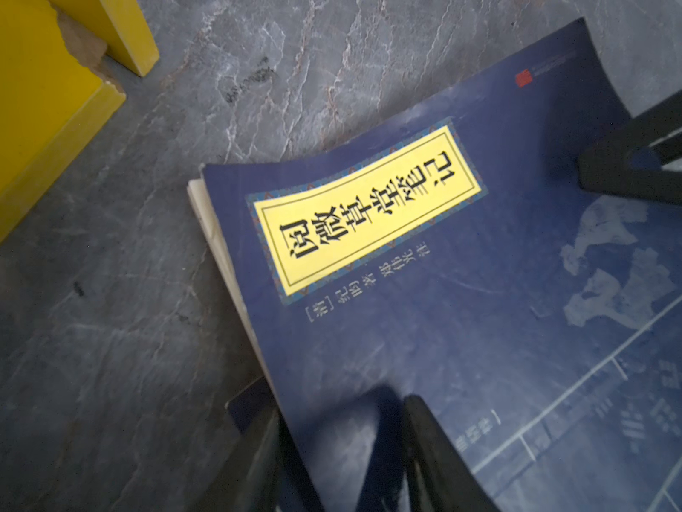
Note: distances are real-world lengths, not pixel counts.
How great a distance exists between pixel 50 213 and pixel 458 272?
0.152 m

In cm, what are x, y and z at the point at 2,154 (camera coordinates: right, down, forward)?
(-11.2, -3.1, 9.4)

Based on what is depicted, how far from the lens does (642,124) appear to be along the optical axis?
0.100m

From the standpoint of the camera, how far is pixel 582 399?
107 mm

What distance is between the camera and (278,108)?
0.426ft

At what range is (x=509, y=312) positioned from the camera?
0.361ft

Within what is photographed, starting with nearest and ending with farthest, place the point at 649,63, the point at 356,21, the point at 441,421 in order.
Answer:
the point at 441,421 → the point at 356,21 → the point at 649,63

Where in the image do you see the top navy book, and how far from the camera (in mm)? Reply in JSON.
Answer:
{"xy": [455, 288], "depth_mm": 110}

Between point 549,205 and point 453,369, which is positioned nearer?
point 453,369

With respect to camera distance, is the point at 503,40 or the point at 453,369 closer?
the point at 453,369

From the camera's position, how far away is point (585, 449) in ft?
0.338

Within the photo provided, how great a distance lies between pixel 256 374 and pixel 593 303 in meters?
0.135

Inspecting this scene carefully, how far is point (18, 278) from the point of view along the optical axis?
9.9 cm

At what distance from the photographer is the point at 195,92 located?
0.402 ft

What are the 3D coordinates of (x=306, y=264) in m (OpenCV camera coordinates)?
(-0.012, 0.003, 0.100)

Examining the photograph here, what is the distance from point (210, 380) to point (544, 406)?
0.121m

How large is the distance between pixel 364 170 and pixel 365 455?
0.303 ft

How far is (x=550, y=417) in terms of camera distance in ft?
0.338
